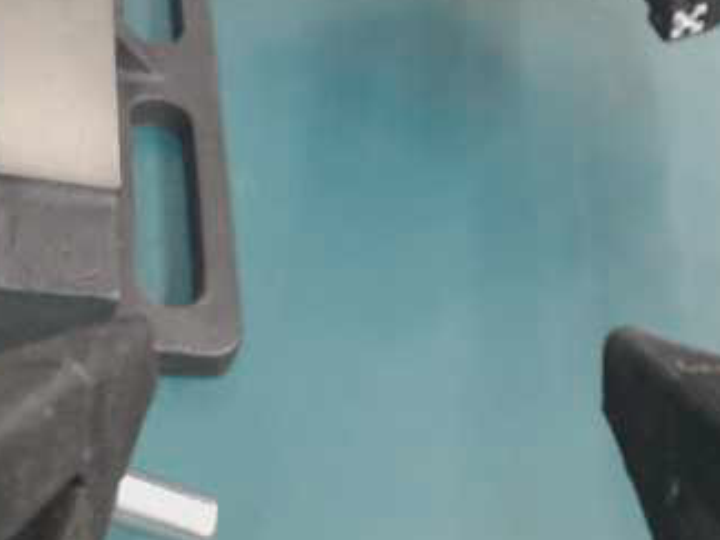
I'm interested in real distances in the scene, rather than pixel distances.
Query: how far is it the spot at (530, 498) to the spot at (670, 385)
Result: 220 millimetres
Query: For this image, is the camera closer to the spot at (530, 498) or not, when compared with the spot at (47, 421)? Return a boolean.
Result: False
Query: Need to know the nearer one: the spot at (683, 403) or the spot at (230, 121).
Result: The spot at (683, 403)
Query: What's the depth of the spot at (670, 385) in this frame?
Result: 143 millimetres
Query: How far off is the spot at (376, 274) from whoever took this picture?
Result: 388 millimetres
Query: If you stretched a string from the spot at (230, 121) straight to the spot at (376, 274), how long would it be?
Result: 63 millimetres
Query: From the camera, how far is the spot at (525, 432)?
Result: 372 millimetres
